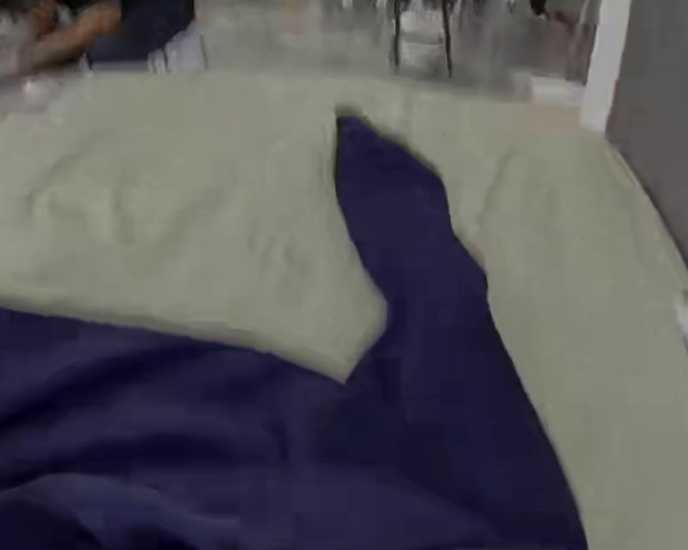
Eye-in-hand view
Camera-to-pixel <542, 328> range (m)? Around 0.430 m.
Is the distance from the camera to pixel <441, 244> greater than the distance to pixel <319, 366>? Yes
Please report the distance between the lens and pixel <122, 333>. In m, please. Estimated at 0.346 m.
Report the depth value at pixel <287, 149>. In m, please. Roughly 0.655 m.
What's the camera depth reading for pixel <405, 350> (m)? It's 0.367 m away.
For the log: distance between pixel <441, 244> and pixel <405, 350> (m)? They're about 0.137 m apart.
